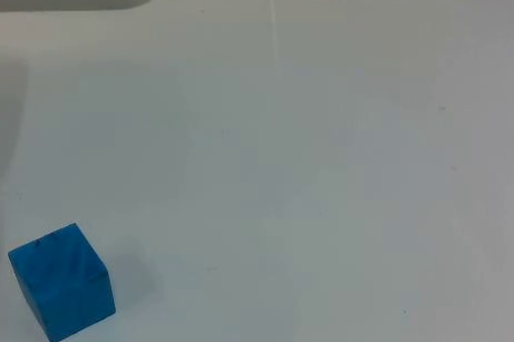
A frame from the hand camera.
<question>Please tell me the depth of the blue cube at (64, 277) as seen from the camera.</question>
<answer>42.6cm</answer>
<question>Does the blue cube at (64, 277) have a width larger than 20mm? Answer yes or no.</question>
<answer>yes</answer>
